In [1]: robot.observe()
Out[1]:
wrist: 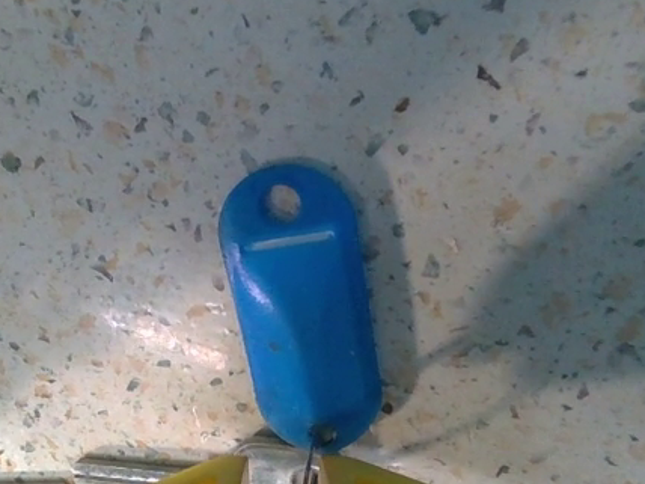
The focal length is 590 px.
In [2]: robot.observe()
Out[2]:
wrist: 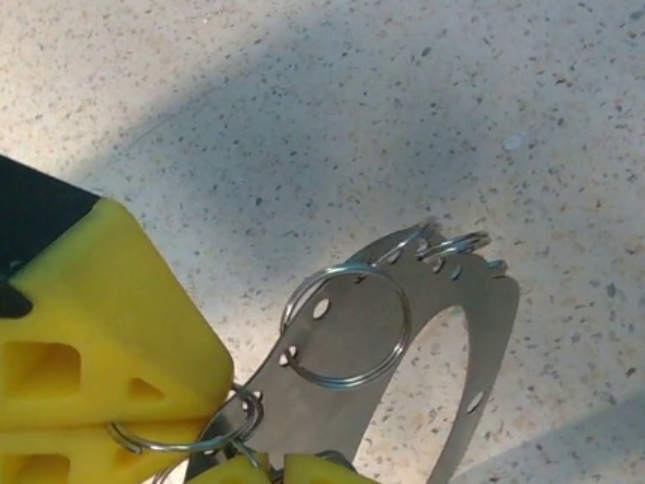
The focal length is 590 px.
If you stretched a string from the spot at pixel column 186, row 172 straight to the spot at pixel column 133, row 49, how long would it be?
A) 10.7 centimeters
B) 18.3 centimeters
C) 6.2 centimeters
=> A
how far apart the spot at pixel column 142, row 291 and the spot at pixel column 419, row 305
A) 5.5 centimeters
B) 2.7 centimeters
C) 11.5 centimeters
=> A
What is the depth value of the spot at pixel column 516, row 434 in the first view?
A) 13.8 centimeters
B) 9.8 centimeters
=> B
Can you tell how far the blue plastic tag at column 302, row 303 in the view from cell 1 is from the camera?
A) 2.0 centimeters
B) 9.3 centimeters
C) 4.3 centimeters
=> B
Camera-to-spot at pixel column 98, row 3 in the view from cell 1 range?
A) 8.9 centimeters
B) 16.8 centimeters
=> A
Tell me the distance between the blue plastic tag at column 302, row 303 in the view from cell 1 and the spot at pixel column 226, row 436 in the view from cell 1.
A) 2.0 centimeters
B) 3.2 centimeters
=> B
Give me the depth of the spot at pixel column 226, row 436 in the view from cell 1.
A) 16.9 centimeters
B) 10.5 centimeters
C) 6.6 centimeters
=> B
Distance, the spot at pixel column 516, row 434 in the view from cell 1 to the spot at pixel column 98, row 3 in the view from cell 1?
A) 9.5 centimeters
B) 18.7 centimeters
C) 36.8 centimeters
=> A
